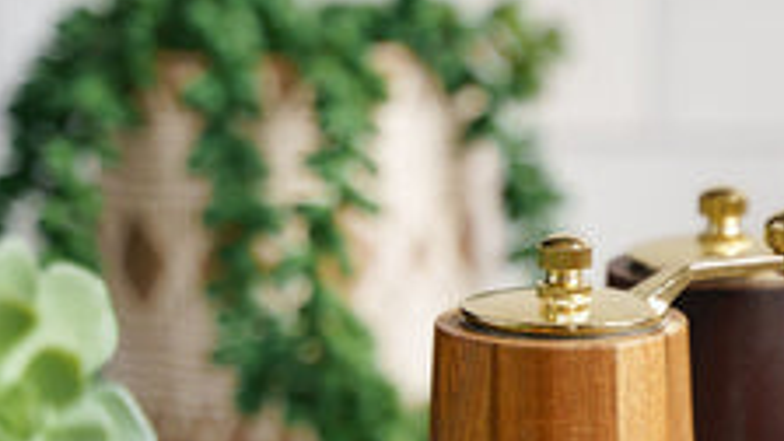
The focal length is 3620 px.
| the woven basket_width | 12.9 centimeters |
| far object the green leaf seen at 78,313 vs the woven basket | The woven basket |
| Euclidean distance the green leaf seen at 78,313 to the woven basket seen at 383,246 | 42.5 centimeters |
